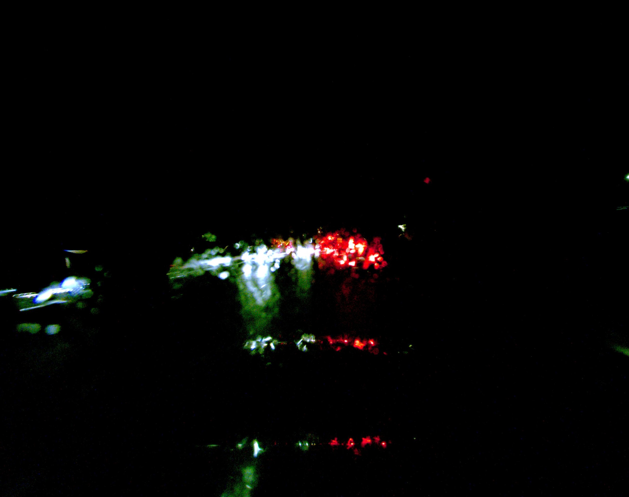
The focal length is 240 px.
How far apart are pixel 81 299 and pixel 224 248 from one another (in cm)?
6867

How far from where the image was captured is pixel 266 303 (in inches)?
268

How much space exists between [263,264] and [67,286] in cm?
1851

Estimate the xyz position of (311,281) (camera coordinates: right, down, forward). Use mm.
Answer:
(-365, 1569, 11019)

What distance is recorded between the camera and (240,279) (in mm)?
11864

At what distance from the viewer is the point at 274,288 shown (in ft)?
29.6

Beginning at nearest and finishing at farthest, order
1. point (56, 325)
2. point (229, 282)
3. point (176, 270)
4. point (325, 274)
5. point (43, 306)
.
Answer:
point (56, 325)
point (43, 306)
point (176, 270)
point (229, 282)
point (325, 274)

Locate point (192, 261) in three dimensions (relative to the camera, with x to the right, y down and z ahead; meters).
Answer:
(-8.36, 0.97, 15.53)

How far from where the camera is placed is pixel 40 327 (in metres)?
4.92

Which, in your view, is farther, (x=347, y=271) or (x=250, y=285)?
(x=347, y=271)

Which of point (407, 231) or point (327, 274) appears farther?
point (407, 231)

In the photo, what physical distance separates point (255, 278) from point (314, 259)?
1388 inches

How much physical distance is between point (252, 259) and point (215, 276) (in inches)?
424

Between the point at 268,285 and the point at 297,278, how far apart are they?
7.54 feet

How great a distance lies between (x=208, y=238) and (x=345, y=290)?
6369cm

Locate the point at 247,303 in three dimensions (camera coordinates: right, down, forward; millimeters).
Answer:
(-2027, 1580, 6638)

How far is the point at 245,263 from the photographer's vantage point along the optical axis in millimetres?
23482

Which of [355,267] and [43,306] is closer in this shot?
[43,306]

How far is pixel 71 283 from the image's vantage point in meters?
5.60

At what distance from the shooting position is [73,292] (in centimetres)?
554

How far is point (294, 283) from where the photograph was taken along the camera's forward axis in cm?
1053

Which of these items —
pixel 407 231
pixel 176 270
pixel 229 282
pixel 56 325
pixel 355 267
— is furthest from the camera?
pixel 407 231

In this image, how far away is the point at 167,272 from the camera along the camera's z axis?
8530mm
